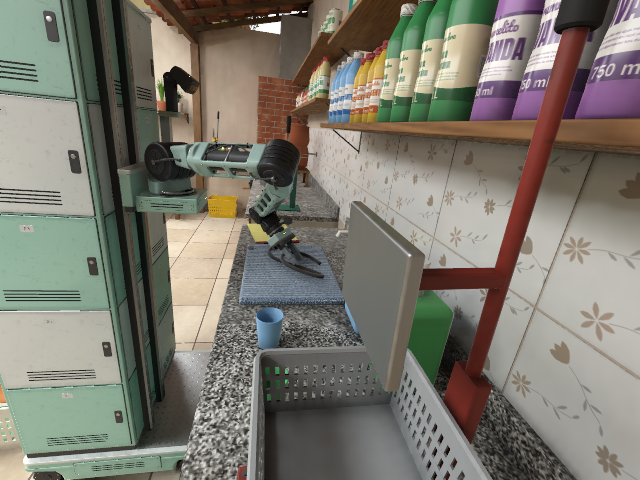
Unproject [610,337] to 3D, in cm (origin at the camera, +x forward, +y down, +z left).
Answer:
(42.5, 13.6, -40.6)

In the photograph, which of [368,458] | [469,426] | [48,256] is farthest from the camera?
[48,256]

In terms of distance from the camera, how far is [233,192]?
15.674 feet

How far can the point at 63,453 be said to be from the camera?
1.13 metres

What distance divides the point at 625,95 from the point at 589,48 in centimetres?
9.0

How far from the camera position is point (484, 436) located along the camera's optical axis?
1.949ft

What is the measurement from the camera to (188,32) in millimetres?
3513

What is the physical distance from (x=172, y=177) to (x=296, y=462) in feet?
2.80

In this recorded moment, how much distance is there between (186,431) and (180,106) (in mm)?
4072

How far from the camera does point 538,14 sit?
366mm

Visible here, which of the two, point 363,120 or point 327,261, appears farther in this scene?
point 327,261

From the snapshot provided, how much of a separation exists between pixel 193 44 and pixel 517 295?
15.460ft

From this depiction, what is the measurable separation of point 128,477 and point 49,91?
1.41 metres

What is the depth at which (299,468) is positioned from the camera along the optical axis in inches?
14.14

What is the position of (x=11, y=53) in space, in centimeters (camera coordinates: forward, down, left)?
(69.6, -42.7, 70.6)

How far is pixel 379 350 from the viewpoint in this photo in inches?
9.06

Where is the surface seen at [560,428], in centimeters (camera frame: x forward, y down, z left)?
(49.0, 30.4, -38.8)

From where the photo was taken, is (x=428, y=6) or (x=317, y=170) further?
(x=317, y=170)

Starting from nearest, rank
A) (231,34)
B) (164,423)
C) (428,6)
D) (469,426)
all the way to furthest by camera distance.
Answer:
1. (469,426)
2. (428,6)
3. (164,423)
4. (231,34)

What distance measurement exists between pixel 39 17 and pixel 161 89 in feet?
12.86

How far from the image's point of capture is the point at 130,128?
0.97 metres

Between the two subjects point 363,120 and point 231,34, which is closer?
point 363,120

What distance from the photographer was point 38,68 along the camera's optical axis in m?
0.71
